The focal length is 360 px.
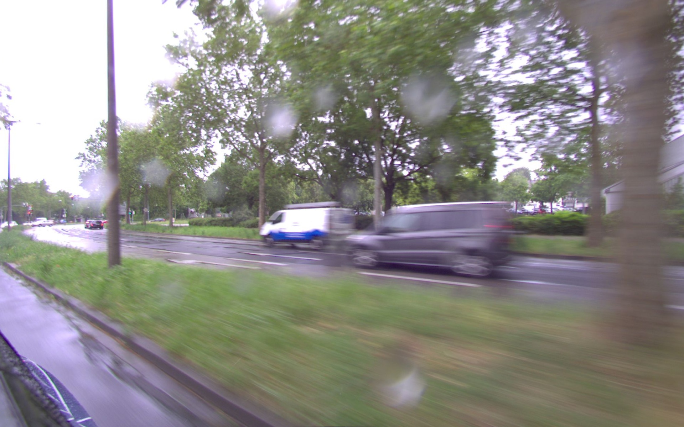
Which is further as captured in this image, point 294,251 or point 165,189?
point 165,189

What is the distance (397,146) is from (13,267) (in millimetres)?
27186

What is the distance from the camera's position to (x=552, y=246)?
7.37 m

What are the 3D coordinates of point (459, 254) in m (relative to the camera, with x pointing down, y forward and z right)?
(0.99, 8.46, 2.92)

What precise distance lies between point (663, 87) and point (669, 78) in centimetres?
7

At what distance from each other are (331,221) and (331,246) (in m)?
1.09

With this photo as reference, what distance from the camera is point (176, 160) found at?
129 ft

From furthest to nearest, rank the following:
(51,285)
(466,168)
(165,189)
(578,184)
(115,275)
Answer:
(578,184) → (165,189) → (466,168) → (115,275) → (51,285)

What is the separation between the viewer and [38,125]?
36.4 metres

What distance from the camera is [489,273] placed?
8.47 metres

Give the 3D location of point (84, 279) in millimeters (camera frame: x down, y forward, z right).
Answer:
(1438, 7868, -5586)

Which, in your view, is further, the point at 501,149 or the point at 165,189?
the point at 165,189

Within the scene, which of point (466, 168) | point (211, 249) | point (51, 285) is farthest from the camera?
point (466, 168)

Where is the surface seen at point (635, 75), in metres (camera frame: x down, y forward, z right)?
(-1.06, 2.83, 2.38)

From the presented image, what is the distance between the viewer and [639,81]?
285 centimetres

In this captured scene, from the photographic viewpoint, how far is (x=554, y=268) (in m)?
7.31

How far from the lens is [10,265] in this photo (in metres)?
11.8

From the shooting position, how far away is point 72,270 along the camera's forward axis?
857cm

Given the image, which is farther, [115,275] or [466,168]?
[466,168]

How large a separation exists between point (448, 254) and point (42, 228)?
95.7 meters

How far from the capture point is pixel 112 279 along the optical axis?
8.65m

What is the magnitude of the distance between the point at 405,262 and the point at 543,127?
509 inches

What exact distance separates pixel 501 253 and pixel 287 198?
1797 inches
